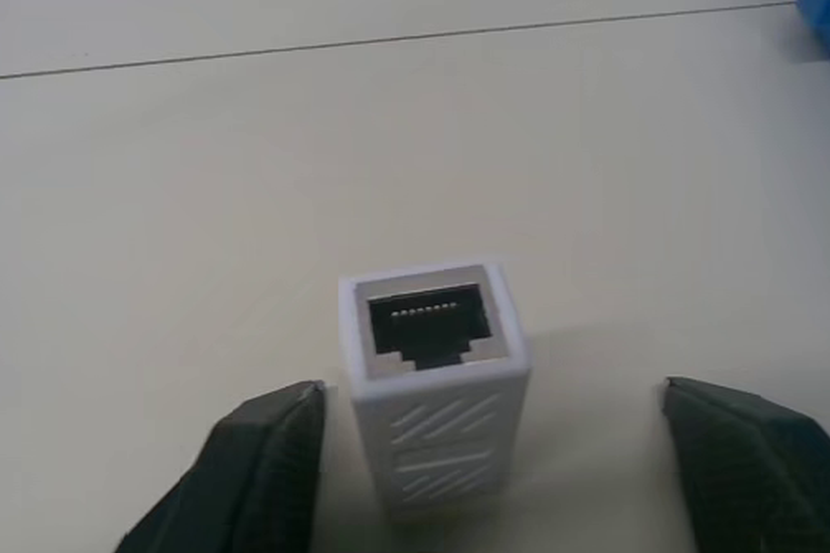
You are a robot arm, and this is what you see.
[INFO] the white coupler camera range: 3 in
